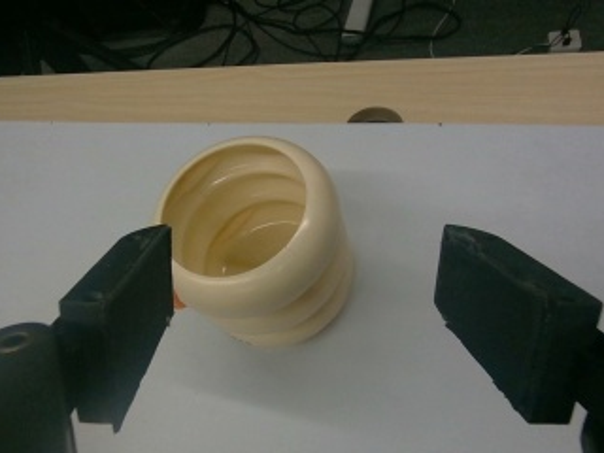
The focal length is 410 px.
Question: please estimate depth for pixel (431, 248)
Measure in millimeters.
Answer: Roughly 275 millimeters from the viewpoint.

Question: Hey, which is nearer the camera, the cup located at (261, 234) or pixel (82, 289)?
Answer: Pretty sure it's pixel (82, 289).

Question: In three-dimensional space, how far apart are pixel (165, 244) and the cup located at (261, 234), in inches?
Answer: Roughly 7.9 inches in a straight line.

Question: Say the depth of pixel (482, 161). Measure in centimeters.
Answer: Its depth is about 29.7 centimeters.

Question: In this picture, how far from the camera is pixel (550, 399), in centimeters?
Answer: Close to 7.3 centimeters.

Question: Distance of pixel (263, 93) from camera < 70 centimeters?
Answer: Yes.

